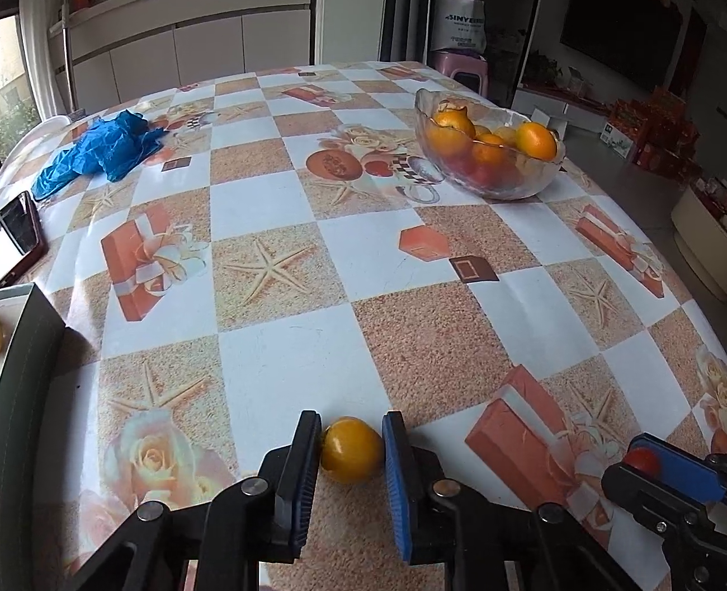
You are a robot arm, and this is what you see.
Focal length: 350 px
the surface at 515,306 observed depth = 17.4 centimeters.
the surface at 198,313 observed depth = 15.2 centimeters.
the surface at 504,524 observed depth = 6.3 centimeters.
the surface at 522,301 observed depth = 17.6 centimeters.
the surface at 574,244 observed depth = 22.0 centimeters.
the surface at 560,143 observed depth = 23.0 centimeters.
distance from camera to the surface at 282,299 = 16.1 centimeters.
